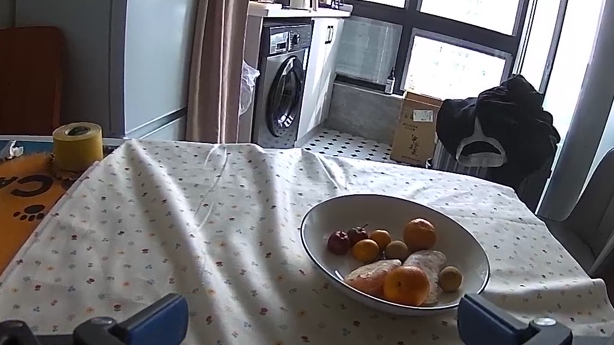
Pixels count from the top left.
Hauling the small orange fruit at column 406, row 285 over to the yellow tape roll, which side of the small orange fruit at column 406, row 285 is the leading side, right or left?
Left
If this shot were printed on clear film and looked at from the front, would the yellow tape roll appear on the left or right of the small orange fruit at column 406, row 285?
Left
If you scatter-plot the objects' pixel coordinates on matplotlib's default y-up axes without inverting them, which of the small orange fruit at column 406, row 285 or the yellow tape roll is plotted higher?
The small orange fruit
